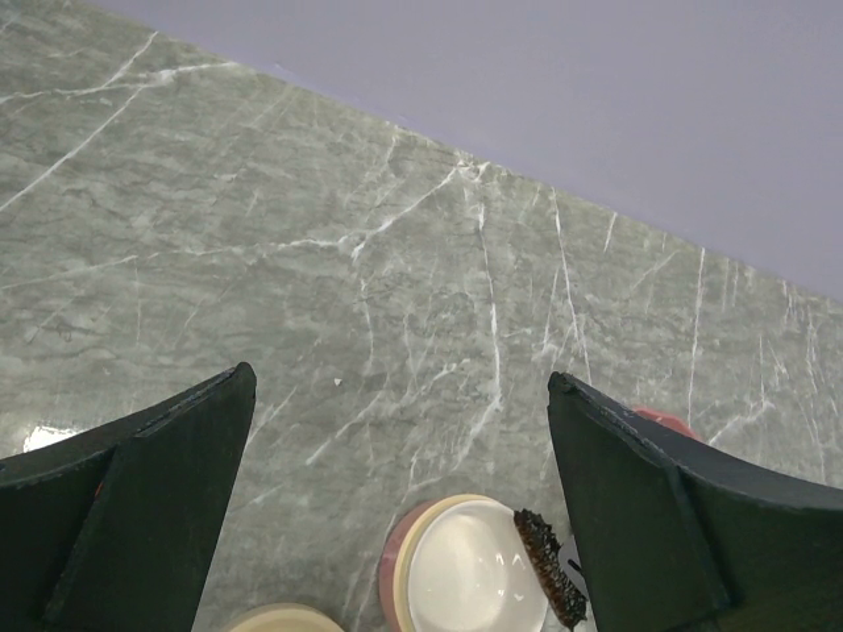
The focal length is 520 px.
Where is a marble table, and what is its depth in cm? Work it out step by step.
Position in the image: (331, 238)
Opposite edges: (282, 600), (456, 153)
Span in the image = √((456 − 282)² + (600 − 153)²) = 480 px
Real span ≈ 43.1 cm
Depth = focal length × real span ÷ span in the image = 520 × 43.1 ÷ 480 = 46.7 cm
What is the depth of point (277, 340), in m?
0.399
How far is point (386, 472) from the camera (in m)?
0.401
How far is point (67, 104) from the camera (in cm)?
39.1
